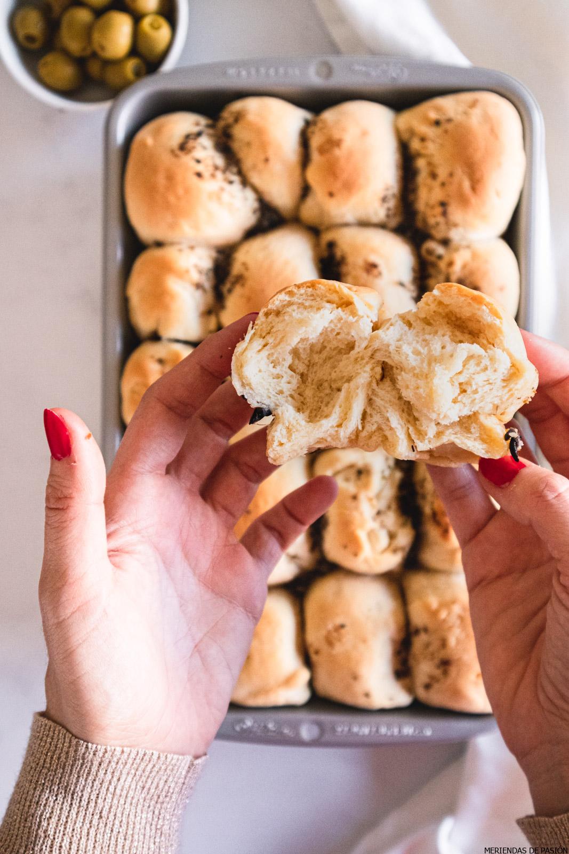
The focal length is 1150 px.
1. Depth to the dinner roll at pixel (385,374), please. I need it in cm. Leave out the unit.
45.8
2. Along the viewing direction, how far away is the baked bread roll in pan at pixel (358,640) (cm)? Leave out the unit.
57.5
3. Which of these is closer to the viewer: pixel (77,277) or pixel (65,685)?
pixel (65,685)
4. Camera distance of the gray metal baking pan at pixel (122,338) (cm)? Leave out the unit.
58.7
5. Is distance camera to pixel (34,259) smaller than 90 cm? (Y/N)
Y
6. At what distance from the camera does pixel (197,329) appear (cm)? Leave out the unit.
58.0
